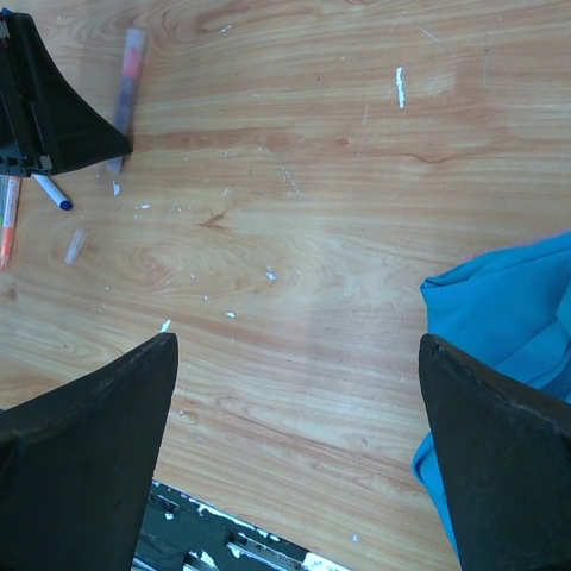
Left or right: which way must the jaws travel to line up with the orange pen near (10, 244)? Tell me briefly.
Easy: left.

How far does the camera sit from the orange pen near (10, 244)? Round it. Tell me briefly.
It's about 47 cm away.

